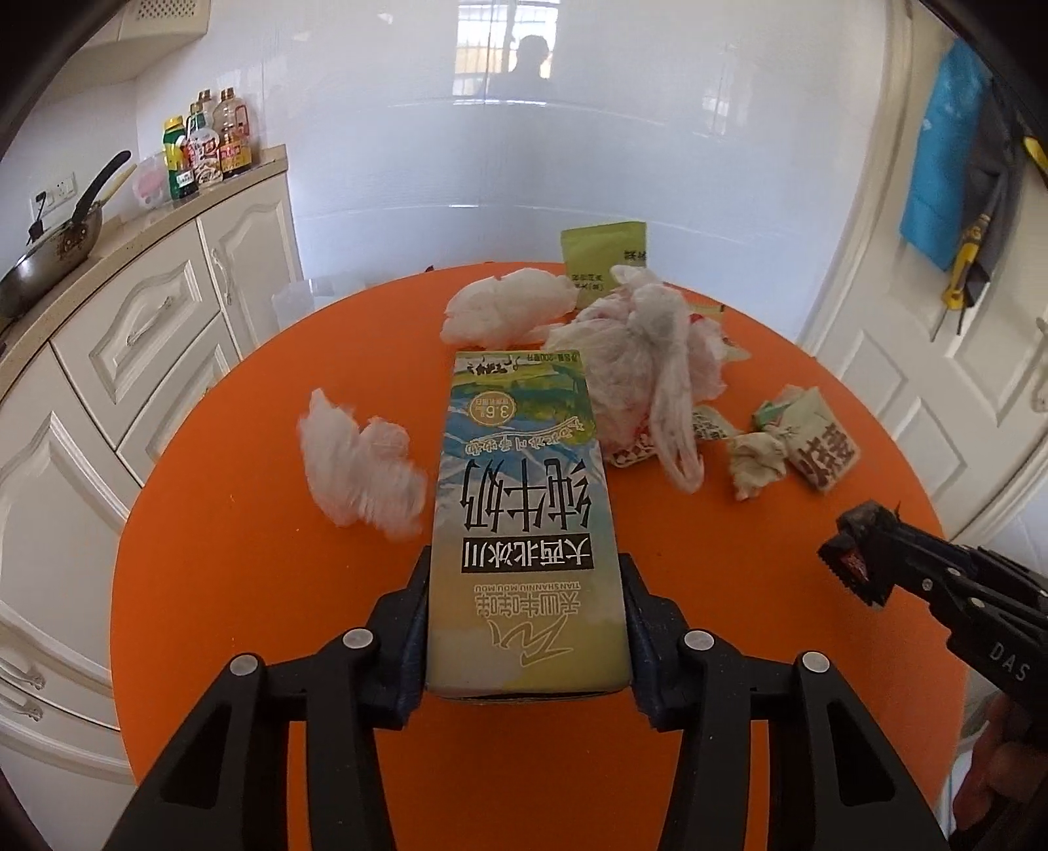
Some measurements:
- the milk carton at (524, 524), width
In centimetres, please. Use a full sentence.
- The milk carton at (524, 524) is approximately 4.6cm in width.
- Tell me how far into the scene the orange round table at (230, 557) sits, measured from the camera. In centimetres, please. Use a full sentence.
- From the viewpoint of this photo, the orange round table at (230, 557) is 17.5cm away.
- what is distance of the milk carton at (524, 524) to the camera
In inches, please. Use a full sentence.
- The milk carton at (524, 524) has a depth from the camera of 3.9in.
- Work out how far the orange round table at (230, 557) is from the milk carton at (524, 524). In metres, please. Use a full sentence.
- In the real scene, the orange round table at (230, 557) and the milk carton at (524, 524) are separated by 0.182m, point to point.
